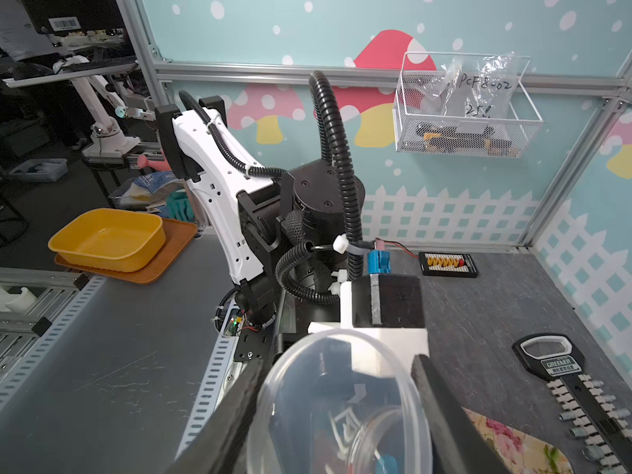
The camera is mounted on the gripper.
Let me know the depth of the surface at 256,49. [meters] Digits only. 0.56
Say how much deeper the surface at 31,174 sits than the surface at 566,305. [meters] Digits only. 2.05
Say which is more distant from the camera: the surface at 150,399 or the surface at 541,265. surface at 541,265
